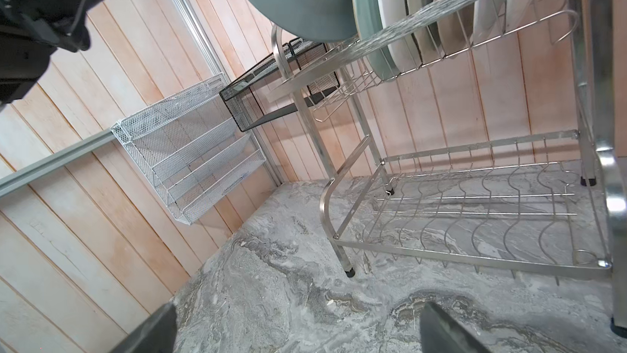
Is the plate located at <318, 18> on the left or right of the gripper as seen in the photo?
right
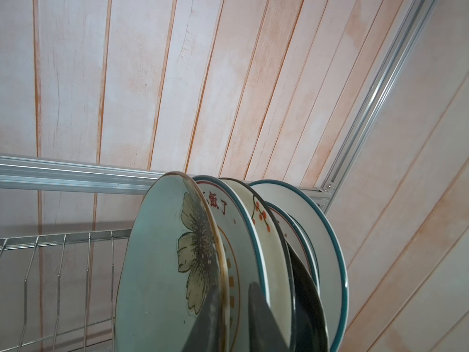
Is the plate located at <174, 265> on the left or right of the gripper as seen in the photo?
left
